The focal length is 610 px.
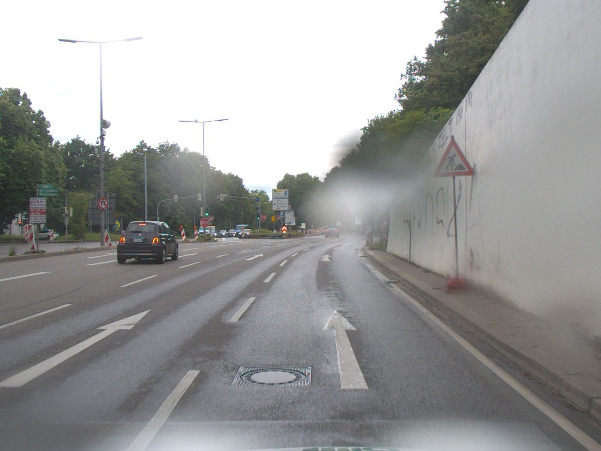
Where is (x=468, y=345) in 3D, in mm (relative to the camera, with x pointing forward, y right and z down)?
(7598, 2127, 1444)

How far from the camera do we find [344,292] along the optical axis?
13226mm

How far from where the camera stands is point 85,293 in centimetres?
1280

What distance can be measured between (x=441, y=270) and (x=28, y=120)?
6815cm

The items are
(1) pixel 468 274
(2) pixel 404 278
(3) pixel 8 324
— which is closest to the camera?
(3) pixel 8 324

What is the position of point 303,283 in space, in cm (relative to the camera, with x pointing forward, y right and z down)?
(1541, 8, 139)

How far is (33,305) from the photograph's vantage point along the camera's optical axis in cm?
1101

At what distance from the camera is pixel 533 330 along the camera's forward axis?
25.2 feet

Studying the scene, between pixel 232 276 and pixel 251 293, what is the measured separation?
4112mm

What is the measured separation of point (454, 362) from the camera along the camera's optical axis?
672 cm

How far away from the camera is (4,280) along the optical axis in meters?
14.8

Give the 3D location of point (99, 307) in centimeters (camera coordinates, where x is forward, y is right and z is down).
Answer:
(1091, -357, 138)

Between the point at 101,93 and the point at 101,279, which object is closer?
the point at 101,279

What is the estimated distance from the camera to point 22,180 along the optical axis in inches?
2624

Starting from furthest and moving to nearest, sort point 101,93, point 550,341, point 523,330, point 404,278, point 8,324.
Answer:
point 101,93 → point 404,278 → point 8,324 → point 523,330 → point 550,341

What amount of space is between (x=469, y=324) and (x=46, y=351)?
18.6ft

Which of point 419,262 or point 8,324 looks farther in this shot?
point 419,262

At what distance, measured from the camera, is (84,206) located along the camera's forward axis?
61.8 meters

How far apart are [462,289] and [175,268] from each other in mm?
10448

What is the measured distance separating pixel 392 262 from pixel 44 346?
14.9m

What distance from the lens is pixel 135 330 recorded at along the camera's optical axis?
8.58 m

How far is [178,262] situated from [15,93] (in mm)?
62398

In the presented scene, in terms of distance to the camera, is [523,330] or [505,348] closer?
[505,348]
